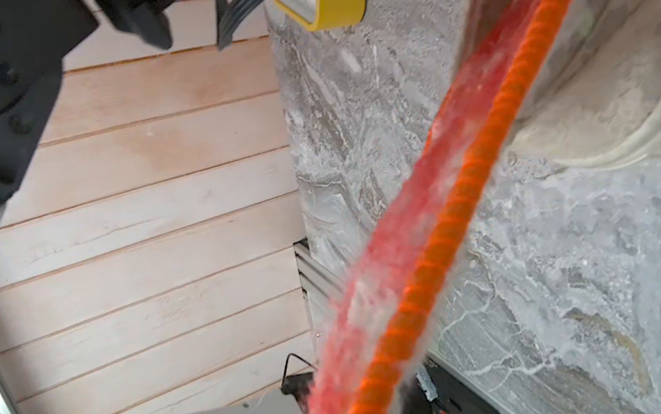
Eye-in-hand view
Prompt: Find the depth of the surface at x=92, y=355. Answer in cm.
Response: I'd say 58.6 centimeters.

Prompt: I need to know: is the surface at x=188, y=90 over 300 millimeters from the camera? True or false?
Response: true

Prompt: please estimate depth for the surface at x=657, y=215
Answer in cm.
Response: 20.5 centimeters, roughly.

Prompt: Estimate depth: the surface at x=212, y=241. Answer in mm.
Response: Roughly 631 millimeters.

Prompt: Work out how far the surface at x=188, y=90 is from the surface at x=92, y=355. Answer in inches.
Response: About 13.8 inches, straight-line.

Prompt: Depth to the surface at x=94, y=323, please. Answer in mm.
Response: It's 579 millimeters away.

